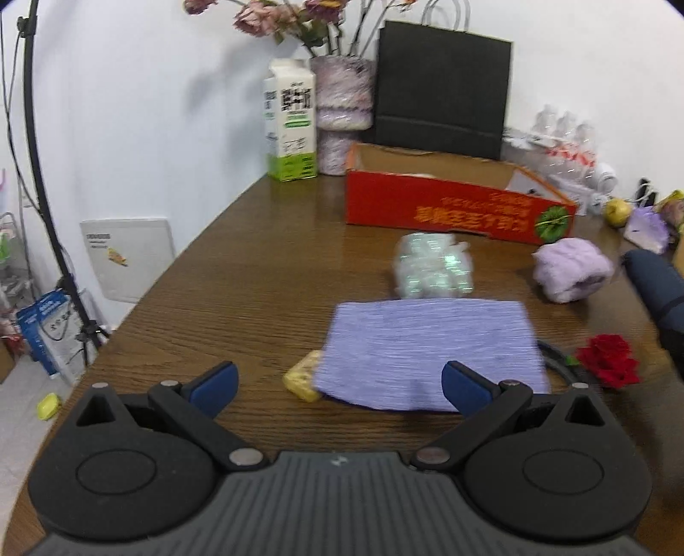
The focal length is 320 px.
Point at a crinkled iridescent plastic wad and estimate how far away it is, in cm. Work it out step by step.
Pixel: (432, 267)
Opposite edges: (432, 233), (434, 298)
Apparent size = sqrt((434 - 432)**2 + (298 - 233)**2) = 65 px
Actual size ~ 5.0 cm
Depth = focal length * actual size / apparent size = 320 * 5.0 / 65 = 24.6 cm
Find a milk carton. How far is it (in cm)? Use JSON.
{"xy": [290, 124], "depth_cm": 50.7}
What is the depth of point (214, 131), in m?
0.666
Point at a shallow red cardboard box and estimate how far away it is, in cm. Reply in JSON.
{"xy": [449, 205], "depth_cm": 36.5}
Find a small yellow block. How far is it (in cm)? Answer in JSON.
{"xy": [303, 377], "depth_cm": 18.1}
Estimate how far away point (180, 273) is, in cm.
29.5
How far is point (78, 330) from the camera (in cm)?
91.2
